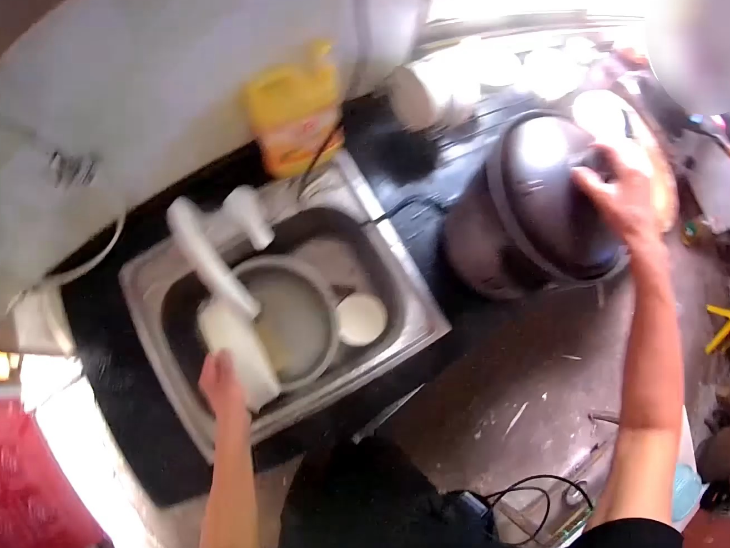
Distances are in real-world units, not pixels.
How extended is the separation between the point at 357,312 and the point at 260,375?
259 mm

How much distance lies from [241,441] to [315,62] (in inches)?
21.48

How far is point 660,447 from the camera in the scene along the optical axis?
0.203 metres

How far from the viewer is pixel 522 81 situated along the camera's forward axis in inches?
24.30

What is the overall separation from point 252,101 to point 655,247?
57.1 cm

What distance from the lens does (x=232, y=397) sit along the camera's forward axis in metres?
0.434

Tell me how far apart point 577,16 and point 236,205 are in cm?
100.9

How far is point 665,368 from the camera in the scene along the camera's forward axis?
24.0 centimetres

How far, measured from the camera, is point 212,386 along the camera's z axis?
17.27 inches

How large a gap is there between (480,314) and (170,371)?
1101mm

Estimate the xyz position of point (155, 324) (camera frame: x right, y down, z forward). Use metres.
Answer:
(-0.403, 0.102, 0.561)

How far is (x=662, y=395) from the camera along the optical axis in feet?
0.781

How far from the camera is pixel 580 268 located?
37.3 cm

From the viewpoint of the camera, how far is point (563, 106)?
25.54 inches

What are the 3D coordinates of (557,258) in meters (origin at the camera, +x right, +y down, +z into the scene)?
(0.236, -0.016, 0.372)

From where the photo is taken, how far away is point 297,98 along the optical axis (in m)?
0.475

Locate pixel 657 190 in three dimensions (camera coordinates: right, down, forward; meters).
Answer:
(0.767, -0.208, 0.630)
